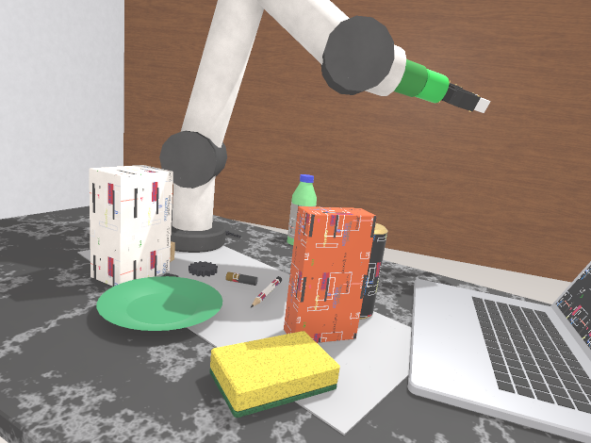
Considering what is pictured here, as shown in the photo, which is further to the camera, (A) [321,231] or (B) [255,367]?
(A) [321,231]

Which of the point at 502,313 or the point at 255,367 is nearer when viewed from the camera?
the point at 255,367

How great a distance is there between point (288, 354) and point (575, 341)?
42.6 cm

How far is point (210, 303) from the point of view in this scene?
0.550 metres

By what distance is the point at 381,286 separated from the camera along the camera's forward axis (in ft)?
2.349

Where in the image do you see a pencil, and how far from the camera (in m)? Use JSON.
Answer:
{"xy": [267, 291], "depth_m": 0.612}

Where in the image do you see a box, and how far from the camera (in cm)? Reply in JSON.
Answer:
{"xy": [129, 222], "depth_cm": 57.3}

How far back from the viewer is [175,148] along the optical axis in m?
0.722

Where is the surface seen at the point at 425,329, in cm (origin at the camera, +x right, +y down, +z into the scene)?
(17.7, 14.7, 55.2)

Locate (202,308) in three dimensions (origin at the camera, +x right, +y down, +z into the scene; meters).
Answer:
(-0.125, 0.116, 0.539)

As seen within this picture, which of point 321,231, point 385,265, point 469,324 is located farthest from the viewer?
point 385,265

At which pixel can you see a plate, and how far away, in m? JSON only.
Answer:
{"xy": [159, 303], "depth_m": 0.548}

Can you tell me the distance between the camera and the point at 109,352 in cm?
44.0

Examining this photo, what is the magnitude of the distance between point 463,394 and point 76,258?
2.007ft

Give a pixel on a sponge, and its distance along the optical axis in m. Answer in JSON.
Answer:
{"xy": [271, 372], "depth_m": 0.390}

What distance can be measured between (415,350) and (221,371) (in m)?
0.243

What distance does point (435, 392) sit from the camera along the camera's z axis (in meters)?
0.422

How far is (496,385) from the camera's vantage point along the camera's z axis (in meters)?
0.445

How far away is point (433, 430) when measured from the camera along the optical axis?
1.256 feet

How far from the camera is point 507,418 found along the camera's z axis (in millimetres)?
405

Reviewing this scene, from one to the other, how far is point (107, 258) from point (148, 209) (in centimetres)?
9.0
